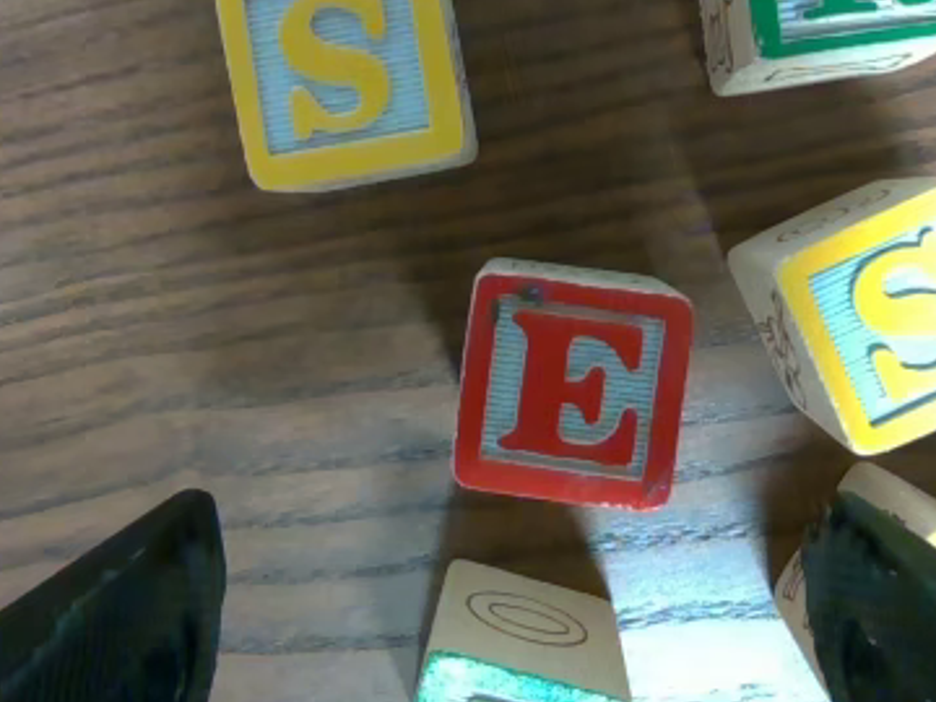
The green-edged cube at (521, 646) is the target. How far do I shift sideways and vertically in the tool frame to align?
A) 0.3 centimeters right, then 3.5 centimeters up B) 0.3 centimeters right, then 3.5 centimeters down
B
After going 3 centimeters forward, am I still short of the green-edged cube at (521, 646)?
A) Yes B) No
B
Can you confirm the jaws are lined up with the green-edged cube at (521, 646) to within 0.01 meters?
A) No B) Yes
A
